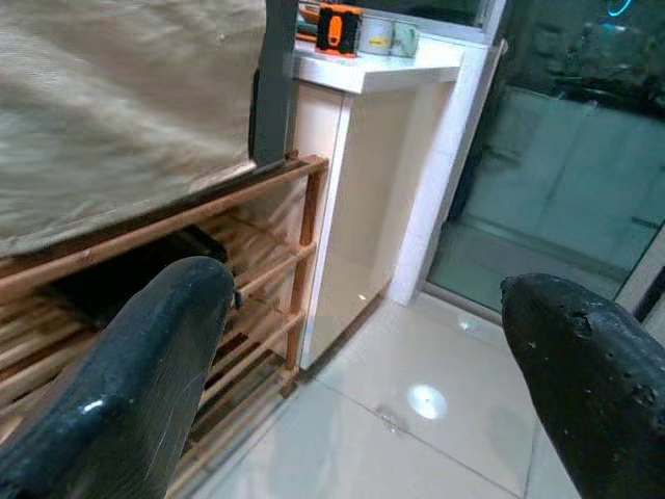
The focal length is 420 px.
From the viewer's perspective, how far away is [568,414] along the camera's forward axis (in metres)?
0.077

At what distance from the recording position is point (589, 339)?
7.0cm

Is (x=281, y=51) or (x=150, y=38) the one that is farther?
(x=281, y=51)

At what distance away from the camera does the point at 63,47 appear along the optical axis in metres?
0.331

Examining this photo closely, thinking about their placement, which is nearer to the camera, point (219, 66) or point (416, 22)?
point (219, 66)

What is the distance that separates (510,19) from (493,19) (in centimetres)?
7.3

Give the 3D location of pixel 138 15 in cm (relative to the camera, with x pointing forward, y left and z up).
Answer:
(36.6, 16.8, 20.2)

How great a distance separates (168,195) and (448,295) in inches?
43.51

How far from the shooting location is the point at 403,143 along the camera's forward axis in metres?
0.943

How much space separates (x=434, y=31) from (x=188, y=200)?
2.753 ft

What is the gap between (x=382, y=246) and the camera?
3.569ft

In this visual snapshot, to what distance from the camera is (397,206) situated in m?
1.059

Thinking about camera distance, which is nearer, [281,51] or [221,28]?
[221,28]

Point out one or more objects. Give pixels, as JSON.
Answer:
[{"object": "white counter", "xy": [384, 67]}]

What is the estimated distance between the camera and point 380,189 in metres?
0.933

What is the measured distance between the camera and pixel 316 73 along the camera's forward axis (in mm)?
684

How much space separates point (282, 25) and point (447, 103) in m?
0.628

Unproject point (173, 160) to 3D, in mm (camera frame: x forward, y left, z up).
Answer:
(455, 172, 92)
